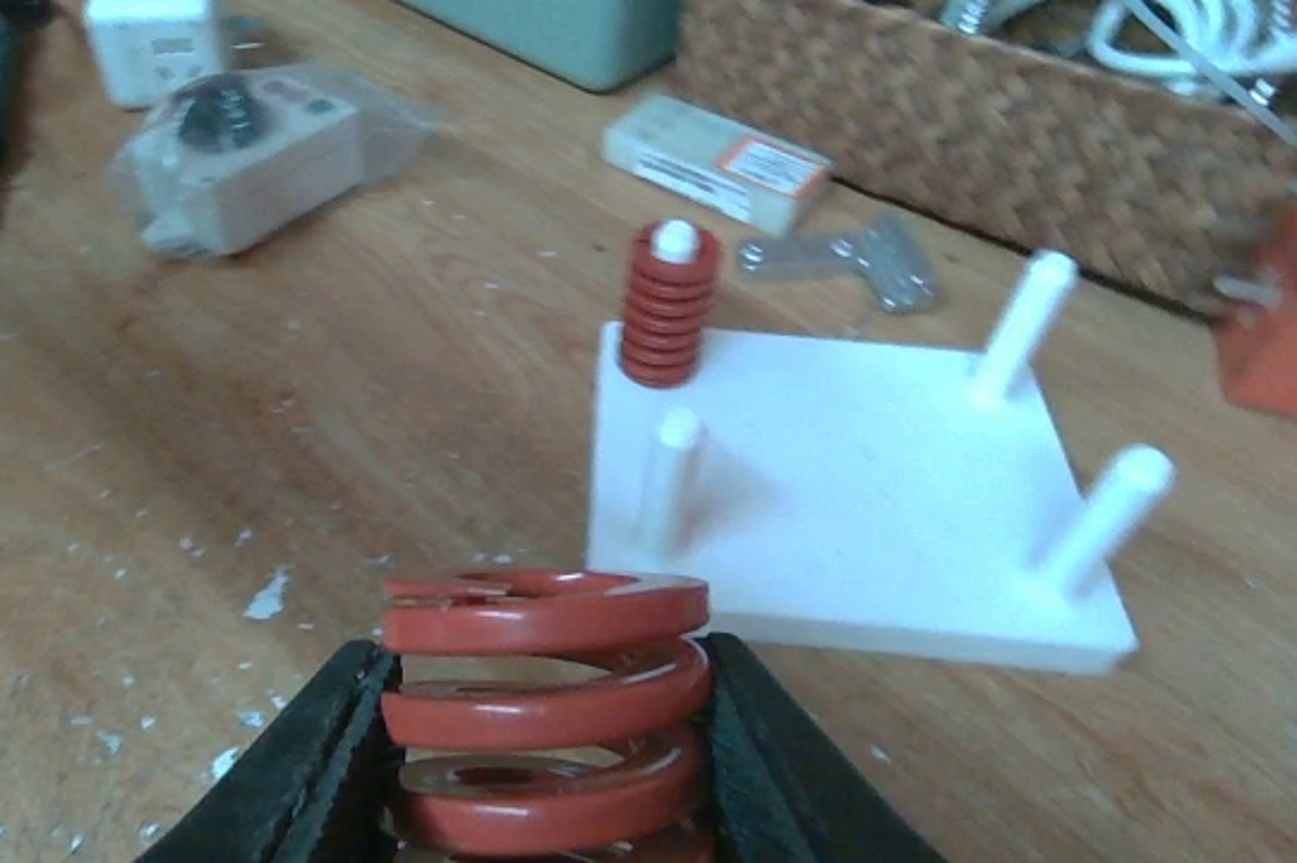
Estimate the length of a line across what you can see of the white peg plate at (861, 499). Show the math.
Real size ~ 16.7 cm
Edge pixels: (594, 414), (1173, 475)
Apparent size = sqrt((1173 - 594)**2 + (475 - 414)**2) = 582 px
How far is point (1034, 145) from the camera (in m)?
0.374
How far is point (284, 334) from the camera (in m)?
0.364
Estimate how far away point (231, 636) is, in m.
0.274
